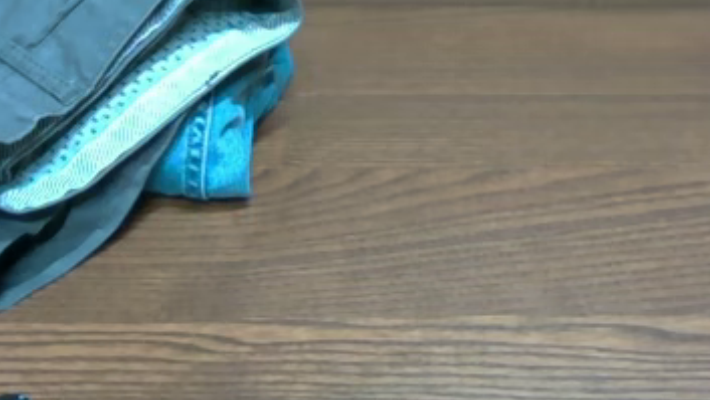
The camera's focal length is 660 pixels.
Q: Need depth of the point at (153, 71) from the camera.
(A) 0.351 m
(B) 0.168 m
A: A
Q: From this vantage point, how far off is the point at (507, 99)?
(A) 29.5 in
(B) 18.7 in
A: B
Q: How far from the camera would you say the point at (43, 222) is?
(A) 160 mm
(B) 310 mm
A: B
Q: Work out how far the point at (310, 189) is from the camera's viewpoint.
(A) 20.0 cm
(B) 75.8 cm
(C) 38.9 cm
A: C
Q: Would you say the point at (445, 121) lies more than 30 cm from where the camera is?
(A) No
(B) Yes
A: B
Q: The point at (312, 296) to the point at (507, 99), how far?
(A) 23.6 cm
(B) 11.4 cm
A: A
